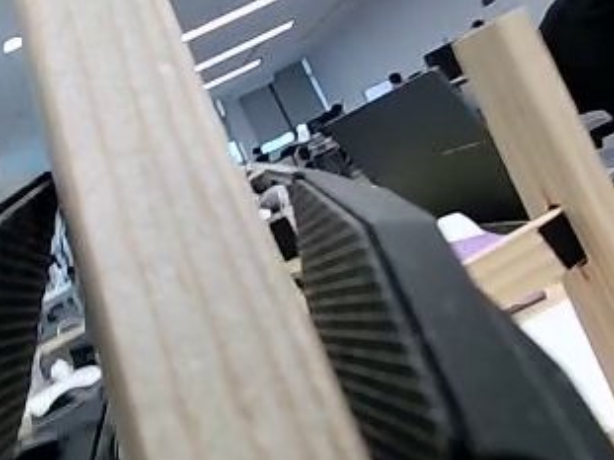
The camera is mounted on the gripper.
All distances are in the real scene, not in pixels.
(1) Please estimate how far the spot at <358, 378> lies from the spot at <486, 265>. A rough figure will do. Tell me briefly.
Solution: Just about 7 in.
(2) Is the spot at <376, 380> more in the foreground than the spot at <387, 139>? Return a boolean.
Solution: true
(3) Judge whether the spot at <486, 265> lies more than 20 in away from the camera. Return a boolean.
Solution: false
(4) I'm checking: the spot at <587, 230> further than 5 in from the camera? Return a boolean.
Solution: true
